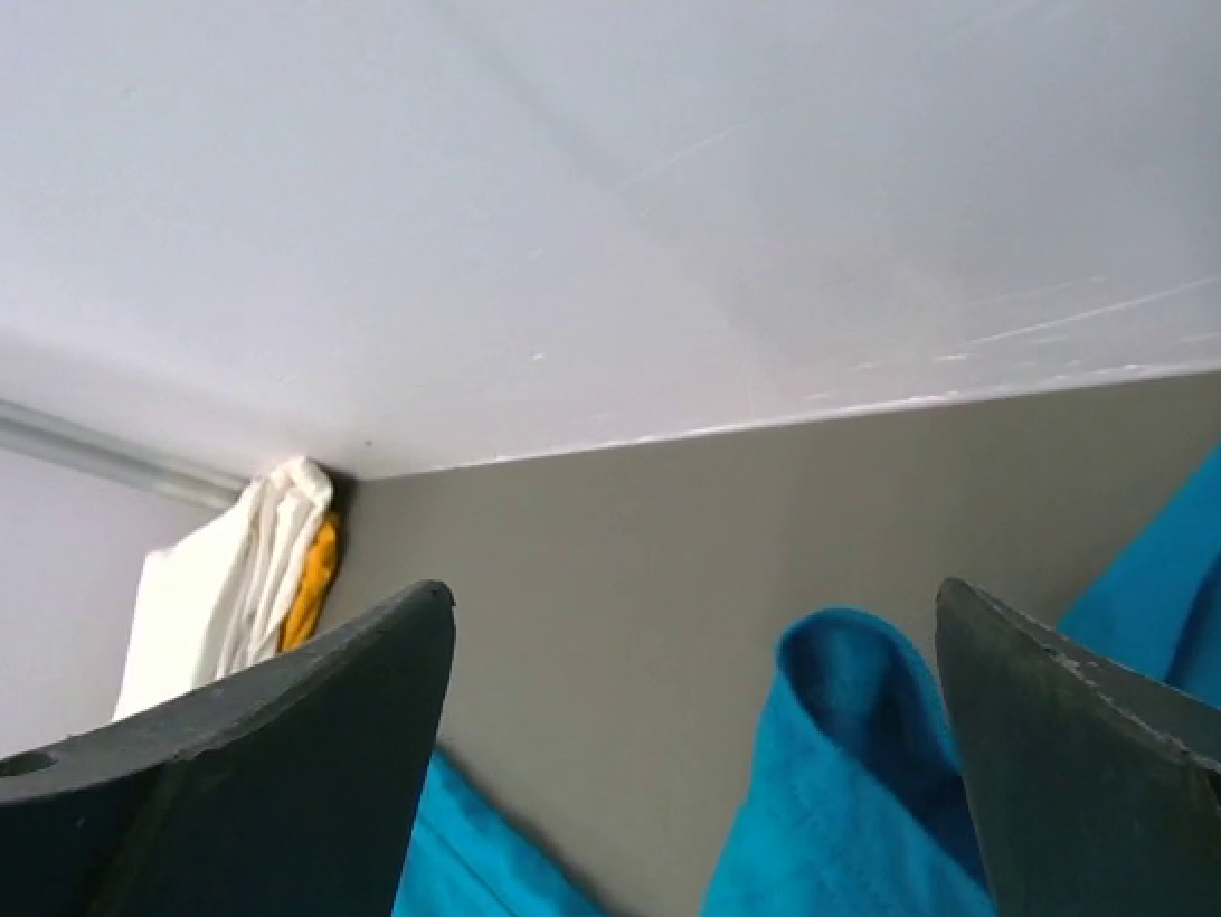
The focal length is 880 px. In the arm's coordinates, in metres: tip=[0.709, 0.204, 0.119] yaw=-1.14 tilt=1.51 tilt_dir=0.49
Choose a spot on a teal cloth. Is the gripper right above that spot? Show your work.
Teal cloth: at (846, 897)
Where the gripper would land: (821, 655)
Error right in the image ≈ -0.004 m
Error up in the image ≈ -0.042 m
Image right, in the arm's axes = (cos(yaw), sin(yaw)) = (cos(-1.14), sin(-1.14)) = (0.418, -0.909)
Image up, in the arm's axes = (-sin(yaw), cos(yaw)) = (0.909, 0.418)
Move = error right × image right + error up × image up = -0.004 × (0.418, -0.909) + (-0.042) × (0.909, 0.418) = (-0.040, -0.014) m
New position = tip + move = (0.709, 0.204) + (-0.040, -0.014) = (0.669, 0.190) m
Length of the move = √((-0.040)² + (-0.014)²) = 0.042 m
Lined up (within 0.02 m)? 0.042 ≥ 0.02, so no
